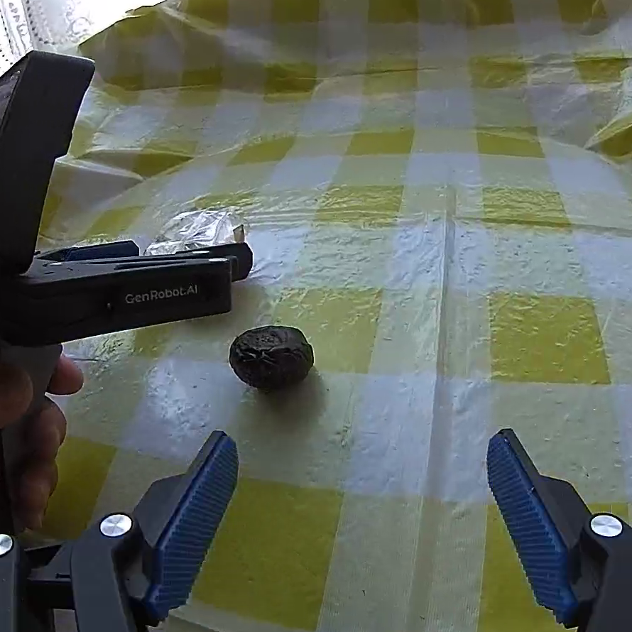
Q1. Using the dark wrinkled round fruit seen at <269, 358> as the anchor, say whether the yellow-checked plastic table cover seen at <624, 224> is right or left of it in the image.
A1. right

Q2. In the camera image, is the yellow-checked plastic table cover seen at <624, 224> up or down from the dark wrinkled round fruit seen at <269, 358>?
A2. up

Q3. Suppose the fingers open to 1.8 cm. Is the dark wrinkled round fruit seen at <269, 358> too wide to slip between them?
A3. yes

